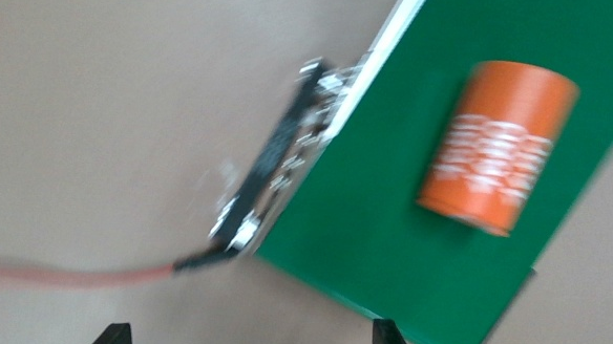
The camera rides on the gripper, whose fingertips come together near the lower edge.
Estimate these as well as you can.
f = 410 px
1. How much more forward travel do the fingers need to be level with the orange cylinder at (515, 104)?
4.9cm.
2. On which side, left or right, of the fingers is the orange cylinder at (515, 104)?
Right.
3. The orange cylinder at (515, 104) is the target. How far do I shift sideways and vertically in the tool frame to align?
13.0cm to the right, 9.5cm up.
